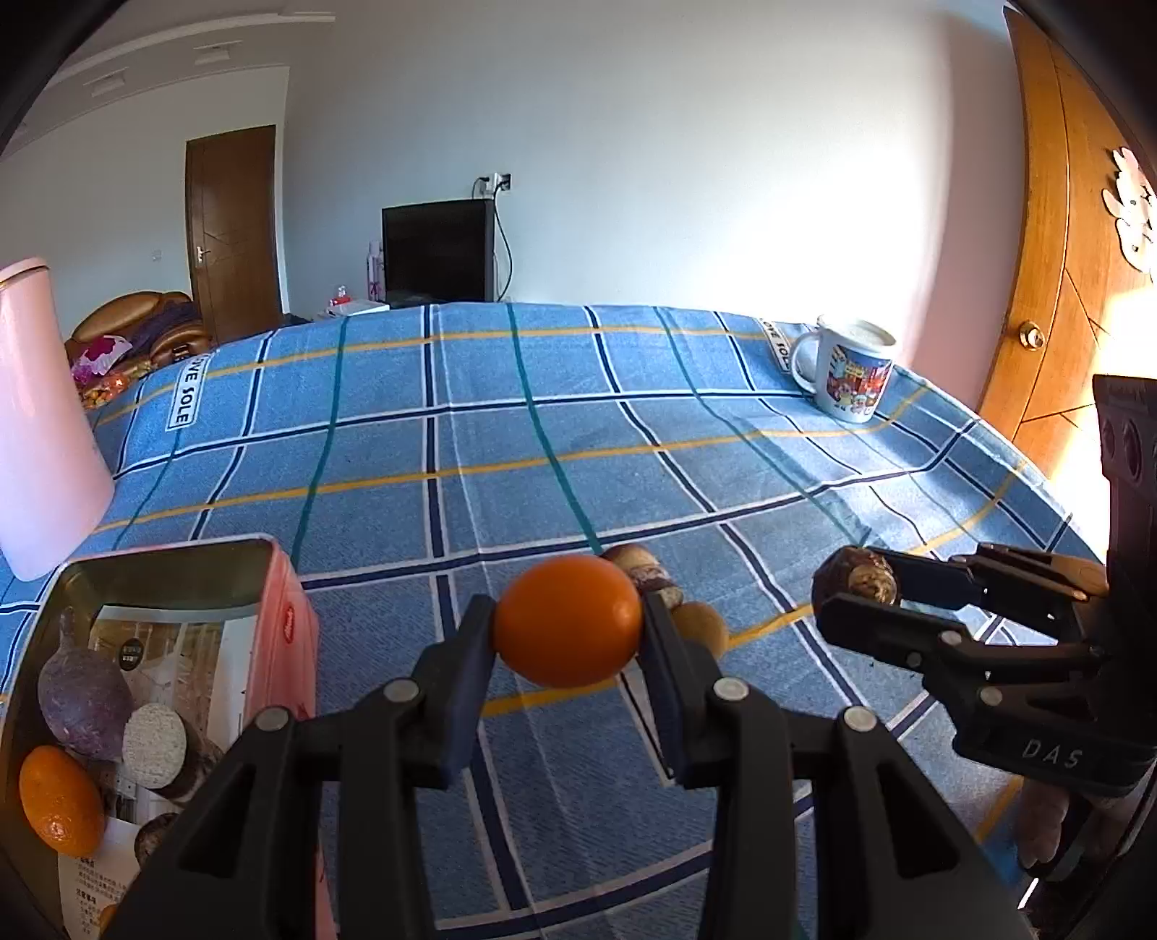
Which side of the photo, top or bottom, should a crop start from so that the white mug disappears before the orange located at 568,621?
top
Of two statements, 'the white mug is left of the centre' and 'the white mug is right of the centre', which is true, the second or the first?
the second
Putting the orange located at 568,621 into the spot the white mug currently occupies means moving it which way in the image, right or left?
right
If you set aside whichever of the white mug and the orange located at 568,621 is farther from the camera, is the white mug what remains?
no
